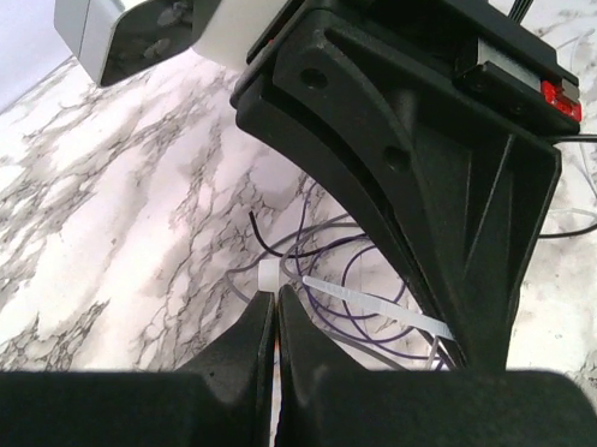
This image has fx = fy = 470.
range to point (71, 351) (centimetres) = 32.0
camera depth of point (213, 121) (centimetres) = 44.6
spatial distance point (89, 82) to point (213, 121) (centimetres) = 19.7
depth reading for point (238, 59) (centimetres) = 16.7
